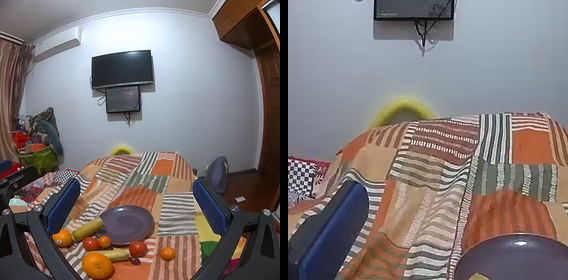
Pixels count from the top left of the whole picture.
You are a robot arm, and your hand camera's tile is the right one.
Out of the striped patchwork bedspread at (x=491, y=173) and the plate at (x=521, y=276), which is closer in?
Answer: plate
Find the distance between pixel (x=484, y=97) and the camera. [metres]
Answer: 1.567
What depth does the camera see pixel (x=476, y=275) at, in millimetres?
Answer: 357
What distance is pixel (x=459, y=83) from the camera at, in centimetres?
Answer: 153.8
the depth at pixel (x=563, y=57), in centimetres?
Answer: 148.5
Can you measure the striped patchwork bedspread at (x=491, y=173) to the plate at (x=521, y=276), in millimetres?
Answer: 325
